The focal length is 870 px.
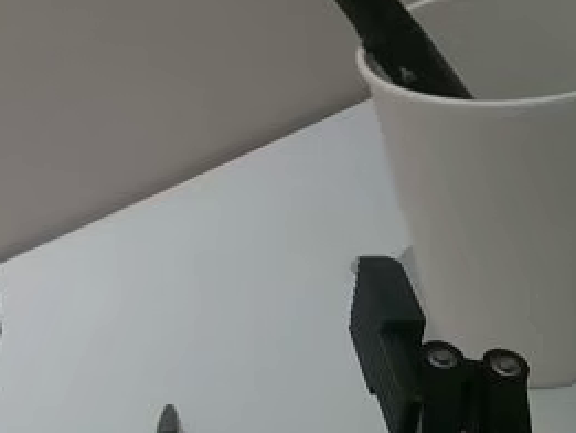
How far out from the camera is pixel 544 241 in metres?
0.269

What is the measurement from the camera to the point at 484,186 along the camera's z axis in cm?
25.9

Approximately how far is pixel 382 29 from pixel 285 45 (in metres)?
0.195

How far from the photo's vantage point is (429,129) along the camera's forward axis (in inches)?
9.94

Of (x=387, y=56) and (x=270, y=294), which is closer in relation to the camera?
(x=387, y=56)

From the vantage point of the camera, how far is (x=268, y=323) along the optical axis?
0.356 metres

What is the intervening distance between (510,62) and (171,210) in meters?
0.190

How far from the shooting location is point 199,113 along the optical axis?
0.455 m

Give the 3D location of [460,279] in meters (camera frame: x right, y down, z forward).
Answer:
(0.053, 0.019, 0.292)

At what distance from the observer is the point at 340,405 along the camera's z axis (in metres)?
0.315

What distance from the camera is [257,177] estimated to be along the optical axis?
0.451 metres

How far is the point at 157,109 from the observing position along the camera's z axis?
439 millimetres

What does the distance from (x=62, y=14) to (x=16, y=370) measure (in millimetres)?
161

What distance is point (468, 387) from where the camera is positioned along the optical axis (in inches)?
6.23

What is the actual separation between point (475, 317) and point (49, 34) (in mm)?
224

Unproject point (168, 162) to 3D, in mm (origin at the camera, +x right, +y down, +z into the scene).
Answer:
(-63, -29, 458)

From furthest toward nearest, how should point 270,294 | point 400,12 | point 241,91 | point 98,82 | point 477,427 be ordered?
point 241,91, point 98,82, point 270,294, point 400,12, point 477,427

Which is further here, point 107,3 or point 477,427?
point 107,3

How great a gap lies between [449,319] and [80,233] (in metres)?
0.202

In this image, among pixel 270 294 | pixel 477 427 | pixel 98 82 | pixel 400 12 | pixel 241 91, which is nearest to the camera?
pixel 477 427

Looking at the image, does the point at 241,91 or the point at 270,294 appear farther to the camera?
the point at 241,91

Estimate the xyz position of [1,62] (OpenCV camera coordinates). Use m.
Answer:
(-0.132, -0.070, 0.382)

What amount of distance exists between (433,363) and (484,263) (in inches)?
4.97
